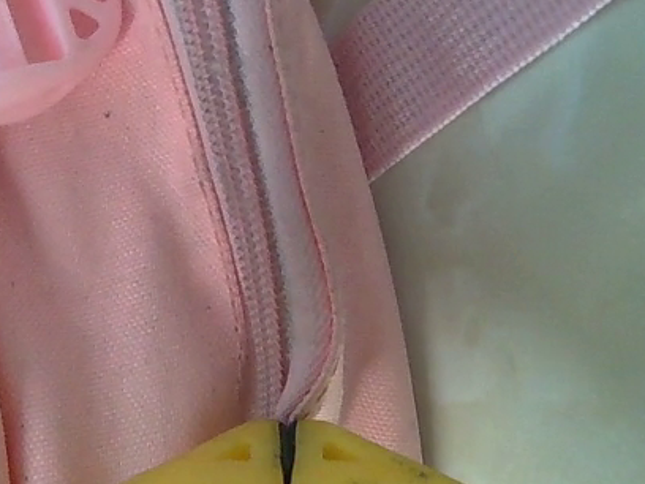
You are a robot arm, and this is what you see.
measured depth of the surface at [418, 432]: 11.8cm
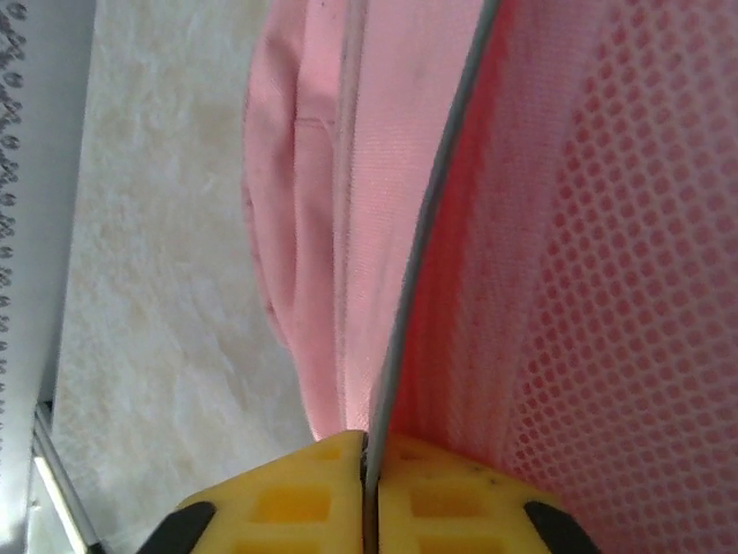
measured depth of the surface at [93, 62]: 40.4cm
